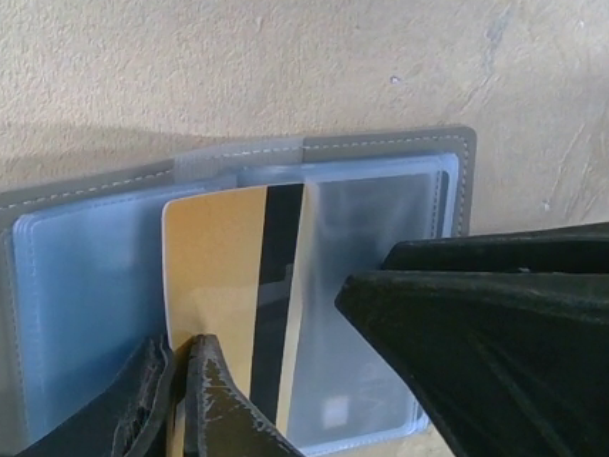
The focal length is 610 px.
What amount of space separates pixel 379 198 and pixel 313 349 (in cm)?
5.0

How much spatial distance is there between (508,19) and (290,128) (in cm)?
7.6

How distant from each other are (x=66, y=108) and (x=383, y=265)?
0.098 m

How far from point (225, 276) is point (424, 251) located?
55 millimetres

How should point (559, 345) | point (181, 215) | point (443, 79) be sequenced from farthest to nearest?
1. point (443, 79)
2. point (181, 215)
3. point (559, 345)

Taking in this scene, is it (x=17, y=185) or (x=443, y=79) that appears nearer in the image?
(x=17, y=185)

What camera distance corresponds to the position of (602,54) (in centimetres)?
21.5

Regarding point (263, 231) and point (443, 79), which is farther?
point (443, 79)

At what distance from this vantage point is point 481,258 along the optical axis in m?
0.162

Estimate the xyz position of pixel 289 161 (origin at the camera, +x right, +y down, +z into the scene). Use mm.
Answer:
(-5, -18, 171)

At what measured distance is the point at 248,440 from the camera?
0.082 meters

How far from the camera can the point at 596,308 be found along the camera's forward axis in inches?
4.55

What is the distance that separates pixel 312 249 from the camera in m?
0.177

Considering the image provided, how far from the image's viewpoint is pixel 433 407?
0.151m

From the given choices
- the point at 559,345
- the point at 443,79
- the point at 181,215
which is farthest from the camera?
the point at 443,79

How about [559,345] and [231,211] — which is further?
[231,211]

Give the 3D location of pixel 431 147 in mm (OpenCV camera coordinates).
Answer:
(37, -24, 193)

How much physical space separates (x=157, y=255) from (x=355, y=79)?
0.239ft

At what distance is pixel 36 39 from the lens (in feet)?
0.432

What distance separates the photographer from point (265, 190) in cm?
15.9

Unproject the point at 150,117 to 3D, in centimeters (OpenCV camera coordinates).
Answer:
(-3.9, -2.8, 14.9)

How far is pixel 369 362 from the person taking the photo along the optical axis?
204 mm
